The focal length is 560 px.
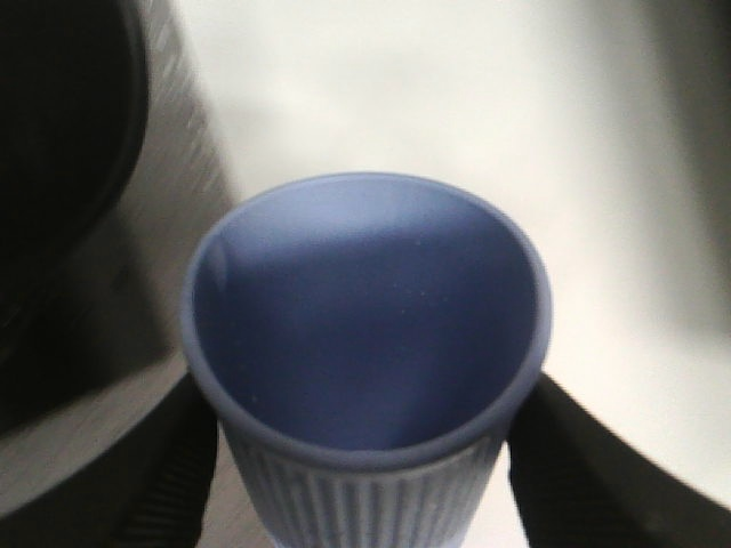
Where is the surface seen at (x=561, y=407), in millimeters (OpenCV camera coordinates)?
(33, 25, 96)

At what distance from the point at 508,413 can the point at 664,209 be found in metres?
0.222

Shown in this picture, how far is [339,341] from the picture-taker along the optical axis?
0.549ft

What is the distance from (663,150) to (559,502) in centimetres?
23.5

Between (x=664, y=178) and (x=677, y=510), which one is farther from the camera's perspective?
(x=664, y=178)

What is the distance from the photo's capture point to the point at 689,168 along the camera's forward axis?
0.269m

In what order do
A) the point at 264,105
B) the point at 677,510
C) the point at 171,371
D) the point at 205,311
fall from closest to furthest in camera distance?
the point at 677,510 < the point at 205,311 < the point at 171,371 < the point at 264,105

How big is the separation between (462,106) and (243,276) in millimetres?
206

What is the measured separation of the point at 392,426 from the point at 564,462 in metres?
0.096

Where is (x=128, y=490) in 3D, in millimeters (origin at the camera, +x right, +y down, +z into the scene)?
(-31, 30, 73)

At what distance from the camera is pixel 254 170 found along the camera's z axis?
38.2cm

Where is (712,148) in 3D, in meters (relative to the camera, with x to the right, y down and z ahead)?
(0.159, -0.053, 0.263)

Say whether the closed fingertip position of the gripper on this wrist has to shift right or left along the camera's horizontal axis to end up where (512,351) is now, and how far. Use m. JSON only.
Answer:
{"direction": "right", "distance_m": 0.034}

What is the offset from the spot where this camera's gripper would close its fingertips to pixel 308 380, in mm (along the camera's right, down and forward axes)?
(-19, 4, 49)

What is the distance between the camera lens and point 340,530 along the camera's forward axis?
4.19 inches

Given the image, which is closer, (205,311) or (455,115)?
(205,311)

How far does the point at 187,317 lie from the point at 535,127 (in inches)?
9.22

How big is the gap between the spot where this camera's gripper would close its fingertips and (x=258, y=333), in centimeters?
4.7

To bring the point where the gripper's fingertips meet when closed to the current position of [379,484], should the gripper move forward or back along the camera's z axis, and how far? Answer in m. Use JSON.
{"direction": "back", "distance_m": 0.025}

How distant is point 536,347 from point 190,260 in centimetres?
29.8

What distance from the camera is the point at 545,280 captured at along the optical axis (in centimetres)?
13.1

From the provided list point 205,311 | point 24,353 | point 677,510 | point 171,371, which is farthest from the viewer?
point 171,371

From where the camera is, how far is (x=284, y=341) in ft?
0.519

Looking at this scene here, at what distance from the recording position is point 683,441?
0.293 m

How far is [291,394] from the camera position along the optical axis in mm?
163

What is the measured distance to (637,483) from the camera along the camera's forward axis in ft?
0.245

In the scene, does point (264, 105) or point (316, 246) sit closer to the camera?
point (316, 246)
